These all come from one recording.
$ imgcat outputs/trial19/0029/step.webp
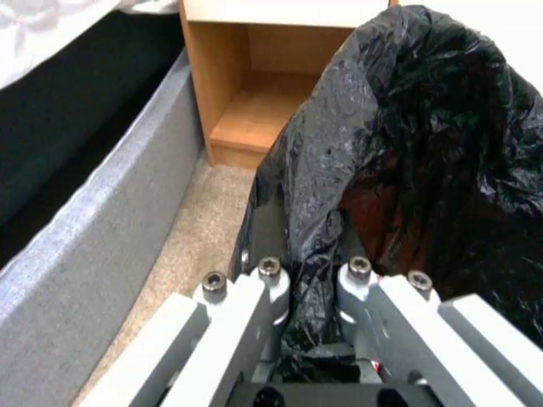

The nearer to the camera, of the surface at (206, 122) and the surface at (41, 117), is the surface at (41, 117).
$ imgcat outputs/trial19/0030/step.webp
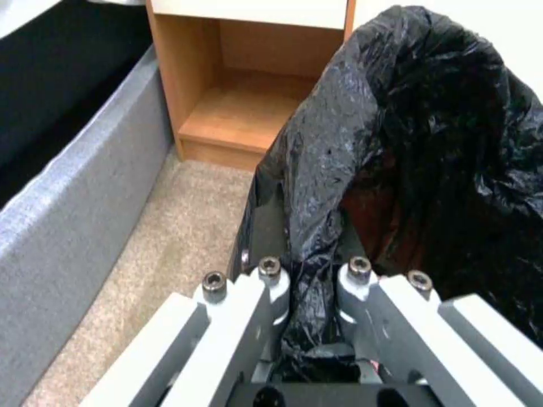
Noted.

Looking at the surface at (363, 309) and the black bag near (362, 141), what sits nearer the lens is the surface at (363, 309).
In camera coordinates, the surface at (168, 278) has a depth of 523mm.
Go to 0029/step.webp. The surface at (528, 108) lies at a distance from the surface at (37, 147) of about 493mm.
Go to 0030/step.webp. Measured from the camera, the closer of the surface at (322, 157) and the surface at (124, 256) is the surface at (322, 157).
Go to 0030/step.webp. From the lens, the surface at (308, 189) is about 105mm away.
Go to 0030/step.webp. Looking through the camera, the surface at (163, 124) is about 668mm away.
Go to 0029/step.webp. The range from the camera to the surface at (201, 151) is 726mm.
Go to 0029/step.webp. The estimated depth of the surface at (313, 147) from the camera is 111mm.
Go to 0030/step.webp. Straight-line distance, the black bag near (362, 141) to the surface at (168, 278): 490mm.
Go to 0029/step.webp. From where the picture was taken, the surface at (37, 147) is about 360mm away.
